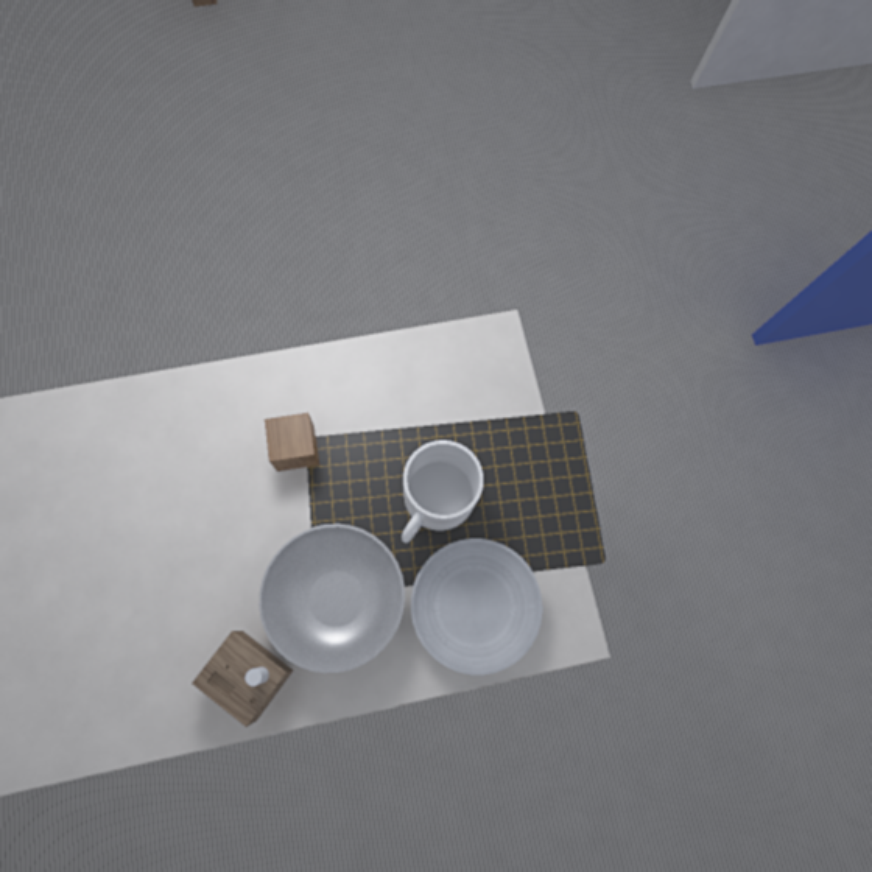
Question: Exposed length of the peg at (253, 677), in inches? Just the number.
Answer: 1.6

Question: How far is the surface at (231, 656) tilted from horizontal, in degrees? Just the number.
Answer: 1

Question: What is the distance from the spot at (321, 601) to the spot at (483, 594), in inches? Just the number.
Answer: 8.2

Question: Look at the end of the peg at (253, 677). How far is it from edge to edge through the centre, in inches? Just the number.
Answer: 0.7

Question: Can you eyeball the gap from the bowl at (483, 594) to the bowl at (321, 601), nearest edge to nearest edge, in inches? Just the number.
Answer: 0.6

